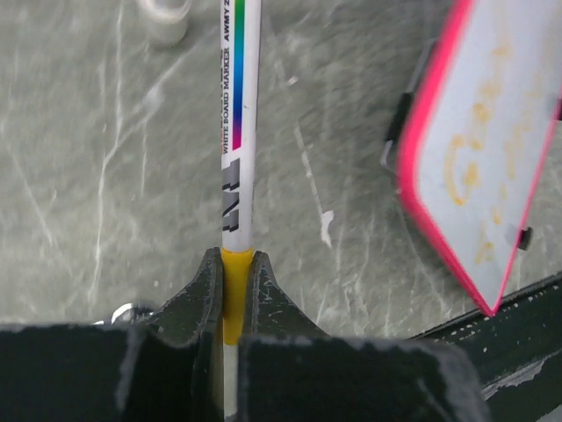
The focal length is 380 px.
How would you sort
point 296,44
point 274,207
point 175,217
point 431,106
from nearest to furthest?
point 431,106, point 175,217, point 274,207, point 296,44

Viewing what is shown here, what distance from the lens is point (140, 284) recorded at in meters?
0.282

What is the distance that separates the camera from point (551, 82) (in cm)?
35.5

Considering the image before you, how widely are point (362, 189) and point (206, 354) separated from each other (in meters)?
0.311

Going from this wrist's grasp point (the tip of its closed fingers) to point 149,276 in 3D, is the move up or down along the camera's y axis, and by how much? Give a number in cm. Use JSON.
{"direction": "down", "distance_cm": 3.2}

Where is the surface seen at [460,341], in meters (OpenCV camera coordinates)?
(0.172, 0.125, 0.372)

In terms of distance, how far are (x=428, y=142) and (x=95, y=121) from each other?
23.8 cm

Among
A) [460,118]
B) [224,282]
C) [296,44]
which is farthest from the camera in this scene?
[296,44]

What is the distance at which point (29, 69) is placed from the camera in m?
0.269

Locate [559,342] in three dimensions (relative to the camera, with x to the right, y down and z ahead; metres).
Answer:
(0.293, 0.138, 0.412)

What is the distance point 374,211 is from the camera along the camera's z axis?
35.5 cm

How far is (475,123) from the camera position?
214 mm

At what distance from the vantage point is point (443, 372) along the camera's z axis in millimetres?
33

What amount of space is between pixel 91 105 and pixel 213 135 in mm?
96

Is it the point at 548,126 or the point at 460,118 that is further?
the point at 548,126

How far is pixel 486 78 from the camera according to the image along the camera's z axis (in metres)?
0.213

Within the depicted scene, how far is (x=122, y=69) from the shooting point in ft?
0.955

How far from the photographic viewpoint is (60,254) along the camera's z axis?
265 mm

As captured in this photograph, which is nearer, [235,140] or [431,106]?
[235,140]

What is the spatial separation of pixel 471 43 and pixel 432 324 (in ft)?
0.868

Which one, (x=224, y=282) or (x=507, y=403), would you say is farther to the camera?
(x=507, y=403)

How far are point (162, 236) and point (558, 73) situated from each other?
39.8 cm

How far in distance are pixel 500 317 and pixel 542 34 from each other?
259 millimetres

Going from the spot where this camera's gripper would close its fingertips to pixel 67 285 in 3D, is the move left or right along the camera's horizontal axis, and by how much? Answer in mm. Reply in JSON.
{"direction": "left", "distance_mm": 140}

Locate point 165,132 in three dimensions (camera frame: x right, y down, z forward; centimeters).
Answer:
(-9.3, -6.3, 29.8)

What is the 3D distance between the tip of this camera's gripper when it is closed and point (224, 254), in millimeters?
26

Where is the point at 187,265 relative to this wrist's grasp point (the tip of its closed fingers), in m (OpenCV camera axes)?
(-0.059, 0.025, 0.146)
